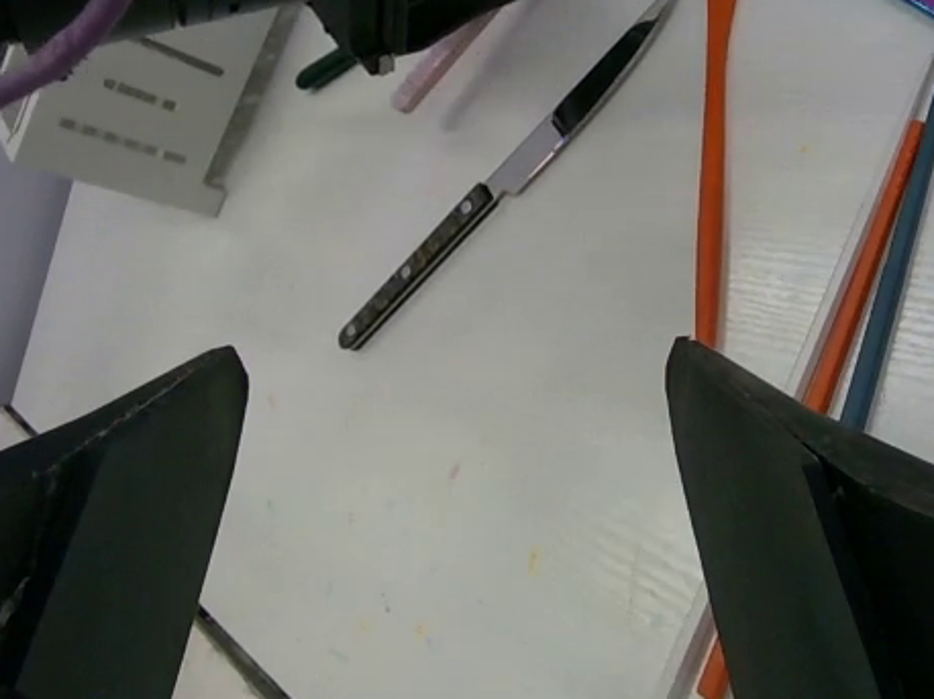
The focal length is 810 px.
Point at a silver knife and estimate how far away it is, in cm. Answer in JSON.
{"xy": [553, 133], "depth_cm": 34.0}
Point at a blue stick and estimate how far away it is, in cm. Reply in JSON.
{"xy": [861, 392], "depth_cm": 23.3}
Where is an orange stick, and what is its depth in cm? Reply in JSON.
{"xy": [712, 687], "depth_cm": 24.4}
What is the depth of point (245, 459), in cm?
45.7
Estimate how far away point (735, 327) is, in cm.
26.8
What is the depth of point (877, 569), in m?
0.07
